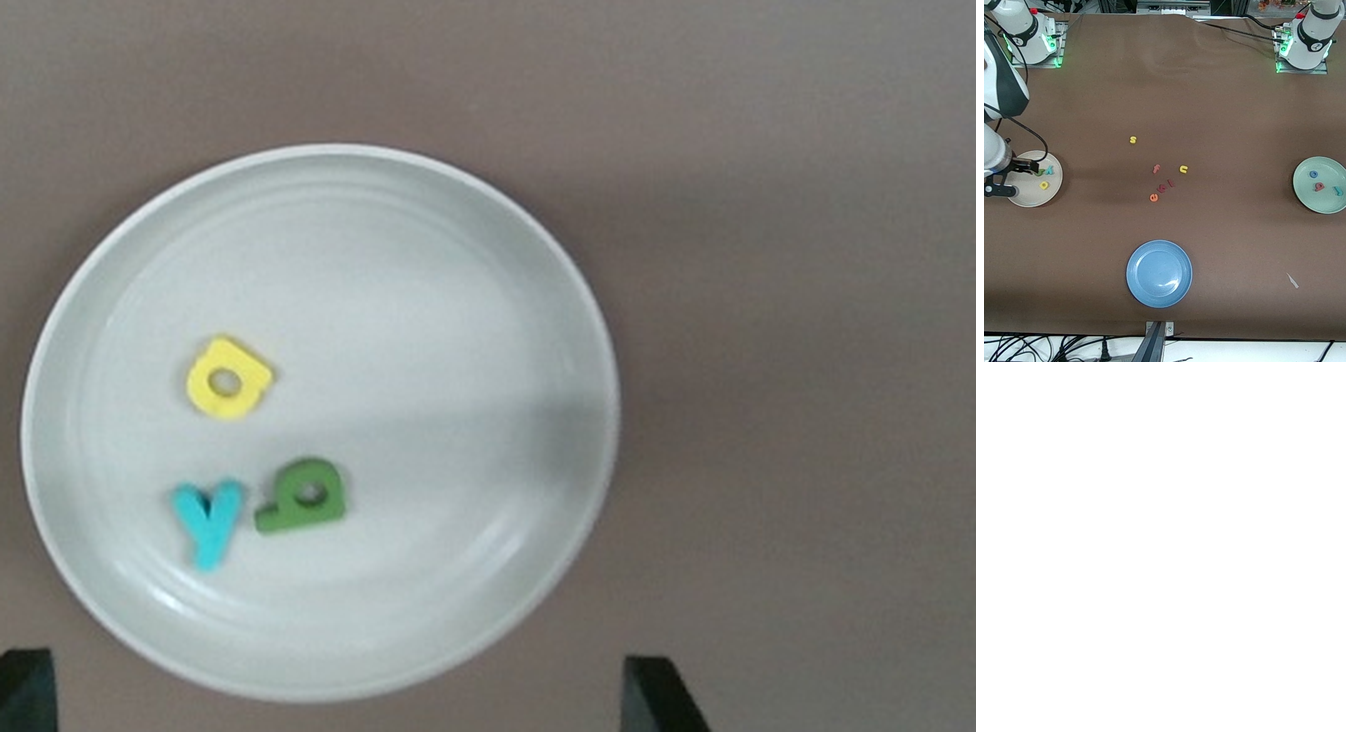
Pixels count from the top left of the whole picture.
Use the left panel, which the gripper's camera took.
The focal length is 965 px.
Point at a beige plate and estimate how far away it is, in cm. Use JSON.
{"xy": [456, 262], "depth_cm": 32.5}
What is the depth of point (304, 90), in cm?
31.2
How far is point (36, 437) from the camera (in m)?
0.302
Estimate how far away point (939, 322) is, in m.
0.375
